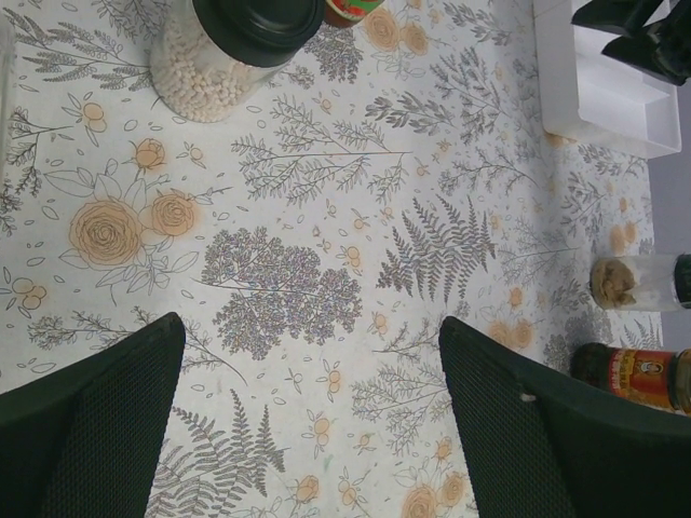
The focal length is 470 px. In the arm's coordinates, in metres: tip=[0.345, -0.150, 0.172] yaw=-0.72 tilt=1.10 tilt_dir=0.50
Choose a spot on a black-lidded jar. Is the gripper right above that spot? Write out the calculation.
Black-lidded jar: at (232, 49)
Where the gripper would land: (167, 320)
Offset right in the picture ≈ -0.001 m
Offset up in the picture ≈ 0.130 m
Picture right, in the arm's axes = (cos(yaw), sin(yaw)) = (cos(-0.72), sin(-0.72)) = (0.752, -0.659)
Picture up, in the arm's axes = (-sin(yaw), cos(yaw)) = (0.659, 0.752)
Move = offset right · picture right + offset up · picture up = -0.001 · (0.752, -0.659) + 0.130 · (0.659, 0.752) = (0.085, 0.098) m
Goal = tip + move = (0.345, -0.150) + (0.085, 0.098) = (0.430, -0.052) m
Length of the move = √(0.085² + 0.098²) = 0.130 m
Lined up (within 0.02 m)? 0.130 ≥ 0.02, so no
